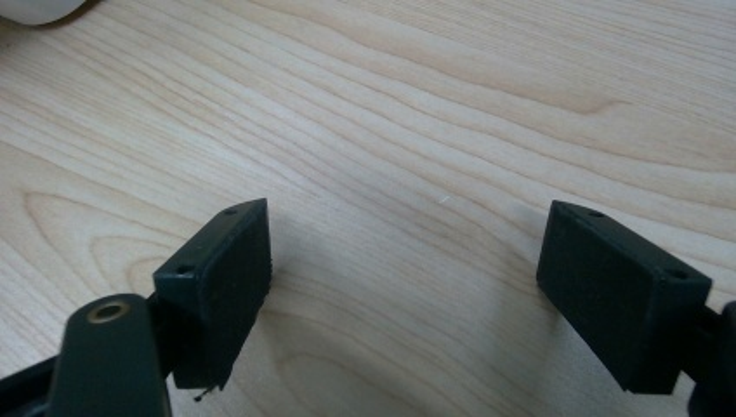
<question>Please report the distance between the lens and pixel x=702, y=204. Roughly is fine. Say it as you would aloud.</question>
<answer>One hundred fifteen millimetres.</answer>
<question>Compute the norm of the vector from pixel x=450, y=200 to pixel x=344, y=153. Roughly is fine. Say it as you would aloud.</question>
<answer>Thirty-eight millimetres.</answer>
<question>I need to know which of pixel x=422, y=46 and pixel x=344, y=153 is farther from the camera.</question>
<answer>Pixel x=422, y=46.</answer>
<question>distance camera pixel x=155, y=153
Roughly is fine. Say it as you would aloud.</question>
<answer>One hundred twenty-six millimetres.</answer>
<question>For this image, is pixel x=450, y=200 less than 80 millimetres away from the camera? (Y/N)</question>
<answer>N.</answer>
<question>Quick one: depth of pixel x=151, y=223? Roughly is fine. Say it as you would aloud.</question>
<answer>One hundred fourteen millimetres.</answer>
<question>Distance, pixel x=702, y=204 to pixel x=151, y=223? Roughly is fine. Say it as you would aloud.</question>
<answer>One hundred sixty-eight millimetres.</answer>
